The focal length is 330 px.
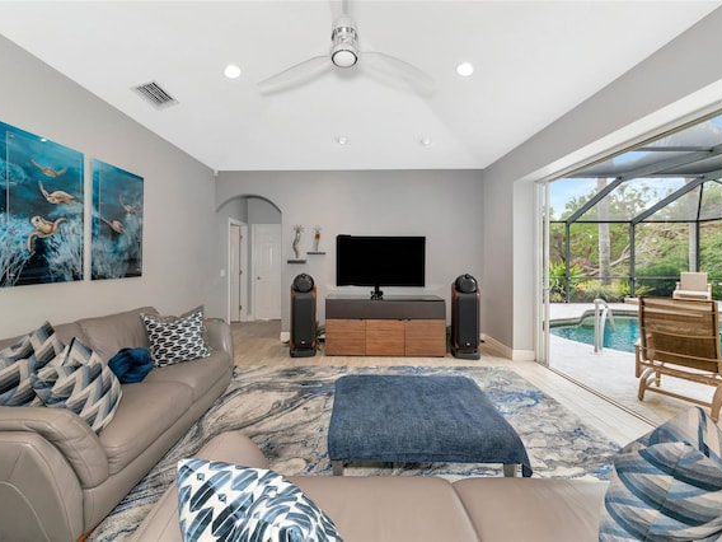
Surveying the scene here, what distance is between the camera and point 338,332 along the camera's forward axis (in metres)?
4.40

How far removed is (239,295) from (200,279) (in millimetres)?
2044

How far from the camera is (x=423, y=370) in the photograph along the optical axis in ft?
12.5

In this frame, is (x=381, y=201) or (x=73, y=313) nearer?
(x=73, y=313)

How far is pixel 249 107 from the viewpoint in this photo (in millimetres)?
3650

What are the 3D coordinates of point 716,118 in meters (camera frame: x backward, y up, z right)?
(-2.44, 1.08, 2.52)

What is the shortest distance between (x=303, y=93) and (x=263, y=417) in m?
3.30

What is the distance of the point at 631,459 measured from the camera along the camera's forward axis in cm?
81

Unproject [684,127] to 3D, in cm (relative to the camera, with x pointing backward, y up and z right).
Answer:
(-239, 100, 226)

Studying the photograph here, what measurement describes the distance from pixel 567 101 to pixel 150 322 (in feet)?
13.3

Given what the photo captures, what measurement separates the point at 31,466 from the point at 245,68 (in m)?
3.15

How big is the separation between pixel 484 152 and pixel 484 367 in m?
2.73

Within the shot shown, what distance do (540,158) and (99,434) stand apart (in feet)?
13.9

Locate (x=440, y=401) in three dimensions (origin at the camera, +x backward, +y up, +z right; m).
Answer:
(-2.02, -0.79, 0.48)

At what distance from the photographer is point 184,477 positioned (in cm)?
63

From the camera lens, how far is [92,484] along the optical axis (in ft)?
4.46

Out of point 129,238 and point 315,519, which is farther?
point 129,238

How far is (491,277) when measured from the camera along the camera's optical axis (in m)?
4.77

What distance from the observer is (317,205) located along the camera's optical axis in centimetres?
497

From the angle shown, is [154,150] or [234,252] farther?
[234,252]

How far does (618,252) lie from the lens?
4787 mm

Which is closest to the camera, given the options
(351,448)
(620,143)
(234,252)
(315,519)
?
(315,519)

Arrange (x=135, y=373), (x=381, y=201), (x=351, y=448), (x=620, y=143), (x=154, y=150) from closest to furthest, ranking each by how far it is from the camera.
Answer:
(x=351, y=448) < (x=135, y=373) < (x=620, y=143) < (x=154, y=150) < (x=381, y=201)
